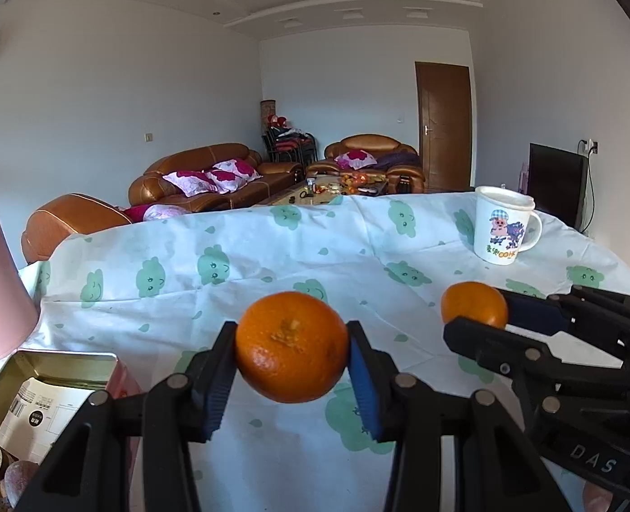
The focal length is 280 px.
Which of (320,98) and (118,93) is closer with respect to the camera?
(118,93)

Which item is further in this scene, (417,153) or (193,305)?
(417,153)

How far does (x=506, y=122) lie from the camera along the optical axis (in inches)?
101.30

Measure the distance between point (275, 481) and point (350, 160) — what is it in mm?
3604

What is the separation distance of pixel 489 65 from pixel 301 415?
437.7cm

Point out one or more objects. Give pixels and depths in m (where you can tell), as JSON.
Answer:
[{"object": "open metal tin", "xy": [43, 397]}, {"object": "orange mandarin", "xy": [292, 347], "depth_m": 0.093}]

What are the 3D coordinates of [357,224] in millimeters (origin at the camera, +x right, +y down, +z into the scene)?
(61, -45, 391)

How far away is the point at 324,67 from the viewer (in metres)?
3.70

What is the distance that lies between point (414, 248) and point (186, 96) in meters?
3.41

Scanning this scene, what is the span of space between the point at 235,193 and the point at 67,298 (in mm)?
2360

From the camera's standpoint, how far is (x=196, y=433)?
6.0cm

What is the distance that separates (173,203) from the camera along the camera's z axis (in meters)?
1.97

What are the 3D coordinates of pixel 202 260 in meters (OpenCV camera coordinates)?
(-0.147, 0.006, 0.343)

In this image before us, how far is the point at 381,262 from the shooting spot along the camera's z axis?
36.5 centimetres

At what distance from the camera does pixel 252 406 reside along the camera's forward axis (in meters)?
0.17

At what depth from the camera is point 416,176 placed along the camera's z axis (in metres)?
3.15

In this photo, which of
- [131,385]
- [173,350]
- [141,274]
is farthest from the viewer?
[141,274]

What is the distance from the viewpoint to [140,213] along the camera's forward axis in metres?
1.25
